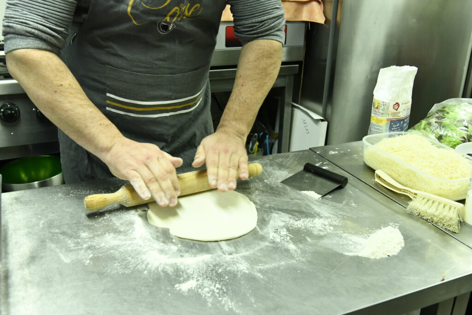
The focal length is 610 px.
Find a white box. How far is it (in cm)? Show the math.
Location: (306, 129)
Edges: (302, 106), (309, 148)
Apparent size = √((309 - 302)² + (148 - 106)²) = 43 px
Real size ≈ 15.2 cm
Distance from the camera = focal length × real size / apparent size = 610 × 15.2 / 43 = 215.6 cm
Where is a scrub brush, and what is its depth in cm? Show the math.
Location: (427, 204)
Edges: (375, 175), (460, 221)
Apparent size = √((460 - 375)² + (221 - 175)²) = 97 px
Real size ≈ 19.9 cm
Distance from the camera = focal length × real size / apparent size = 610 × 19.9 / 97 = 125.1 cm
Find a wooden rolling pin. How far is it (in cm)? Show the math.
Location: (134, 198)
Edges: (83, 204), (262, 169)
Apparent size = √((262 - 83)² + (204 - 169)²) = 182 px
Real size ≈ 37.8 cm
Distance from the camera = focal length × real size / apparent size = 610 × 37.8 / 182 = 126.7 cm
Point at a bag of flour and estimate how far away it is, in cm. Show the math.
Location: (392, 99)
Edges: (383, 132), (401, 66)
Apparent size = √((401 - 383)² + (132 - 66)²) = 68 px
Real size ≈ 19.1 cm
Distance from the camera = focal length × real size / apparent size = 610 × 19.1 / 68 = 171.3 cm
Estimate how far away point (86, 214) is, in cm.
125.7
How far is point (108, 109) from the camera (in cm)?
143.3
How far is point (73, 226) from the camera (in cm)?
121.8
